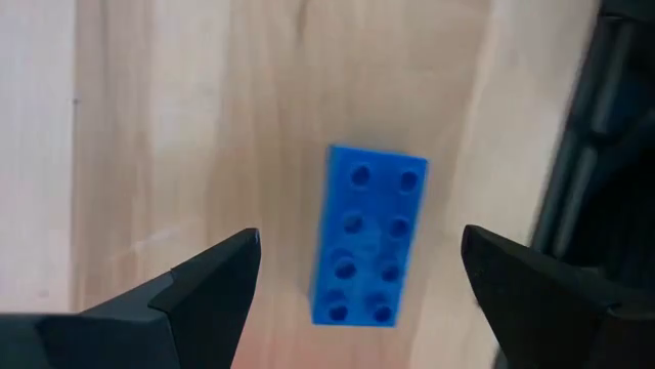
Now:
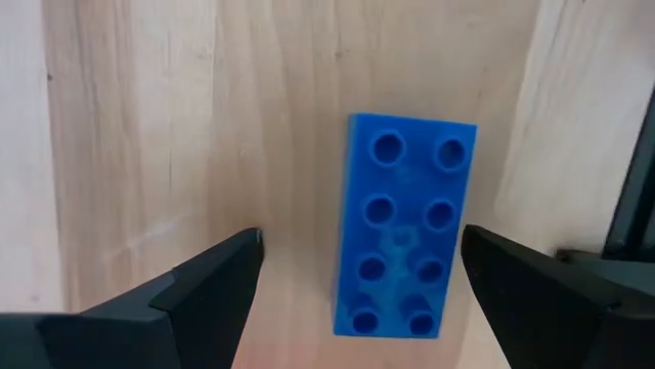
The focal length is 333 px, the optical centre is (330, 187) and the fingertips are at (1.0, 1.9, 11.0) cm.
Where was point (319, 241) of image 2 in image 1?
[300, 248]
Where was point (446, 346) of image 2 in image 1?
[402, 334]
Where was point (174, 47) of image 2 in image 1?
[187, 84]
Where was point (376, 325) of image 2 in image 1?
[347, 315]
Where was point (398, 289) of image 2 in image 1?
[365, 287]
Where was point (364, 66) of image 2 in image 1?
[343, 107]
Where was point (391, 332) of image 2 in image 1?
[359, 321]
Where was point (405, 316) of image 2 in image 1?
[370, 308]
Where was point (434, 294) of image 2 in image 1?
[392, 291]
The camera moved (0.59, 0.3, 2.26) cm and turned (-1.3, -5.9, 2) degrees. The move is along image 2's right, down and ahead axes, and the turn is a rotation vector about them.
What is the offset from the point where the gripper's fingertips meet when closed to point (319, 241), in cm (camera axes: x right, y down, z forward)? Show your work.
Match in image 1: (300, 248)
Lens distortion: small
Without the rotation = (300, 248) rotated by (1.3, 5.9, -2) degrees = (336, 240)
Shift in x = 336 - 319 = 17 px
Pixels from centre = 336 - 330 = 6 px
Depth = (focal length · move right - pixels from centre · move ahead) / shift = (333 · 0.59 - 6 · 2.26) / 17 = (196.47 - 13.56) / 17 = 182.91 / 17 = 10.8 cm
Right of the camera = (x - centre x) · depth / focal length = (319 - 330) · 10.8 / 333 = -0.4 cm
Down from the camera = (y - centre y) · depth / focal length = (241 - 187) · 10.8 / 333 = 1.8 cm
From the fingertips = (right, down, depth) - fingertips = (-0.4, 1.8, 10.8) - (1.0, 1.9, 11.0) = (-1.4, -0.1, -0.2) cm
Would the fingertips close on that exact spot? yes
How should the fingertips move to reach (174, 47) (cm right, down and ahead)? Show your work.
Match in image 1: (187, 84)
Lens distortion: small
Without the rotation = (187, 84) rotated by (1.3, 5.9, -2) degrees = (222, 84)
Shift in x = 222 - 174 = 48 px
Pixels from centre = 222 - 330 = -108 px
Depth = (focal length · move right - pixels from centre · move ahead) / shift = (333 · 0.59 - (-108) · 2.26) / 48 = (196.47 - (-244.08)) / 48 = 440.55 / 48 = 9.2 cm
Right of the camera = (x - centre x) · depth / focal length = (174 - 330) · 9.2 / 333 = -4.3 cm
Down from the camera = (y - centre y) · depth / focal length = (47 - 187) · 9.2 / 333 = -3.9 cm
From the fingertips = (right, down, depth) - fingertips = (-4.3, -3.9, 9.2) - (1.0, 1.9, 11.0) = (-5.3, -5.8, -1.8) cm
Would the fingertips close on that exact spot? no
